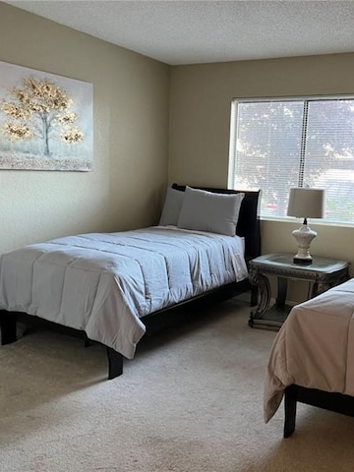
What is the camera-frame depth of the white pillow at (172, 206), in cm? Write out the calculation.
Edge pixels: (176, 189), (167, 226)
Real size across the line of sight ≈ 38.2 cm
Size in pixels = √((176 − 167)² + (226 − 189)²) = 38 px
Focal length ≈ 450 px
Depth = focal length × real size ÷ size in pixels = 450 × 38.2 ÷ 38 = 452.4 cm
